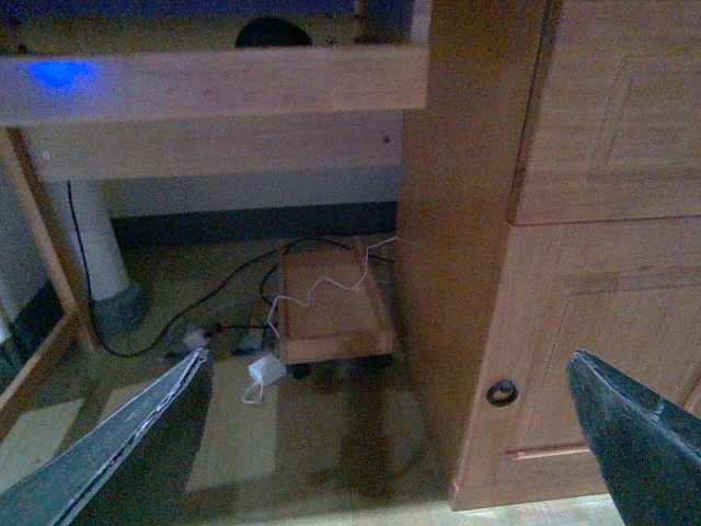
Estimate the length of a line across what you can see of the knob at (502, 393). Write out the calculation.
Real span ≈ 4.2 cm
Endpoints: (491, 405), (513, 383)
Apparent span = √((513 − 491)² + (405 − 383)²) = 31 px
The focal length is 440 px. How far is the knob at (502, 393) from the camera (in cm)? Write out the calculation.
Distance from the camera = focal length × real span ÷ apparent span = 440 × 4.2 ÷ 31 = 59.6 cm
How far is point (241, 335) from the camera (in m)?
1.112
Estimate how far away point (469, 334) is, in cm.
56.7
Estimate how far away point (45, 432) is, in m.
0.865
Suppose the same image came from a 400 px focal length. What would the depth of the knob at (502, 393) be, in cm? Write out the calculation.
Distance from the camera = focal length × real span ÷ apparent span = 400 × 4.2 ÷ 31 = 54.2 cm
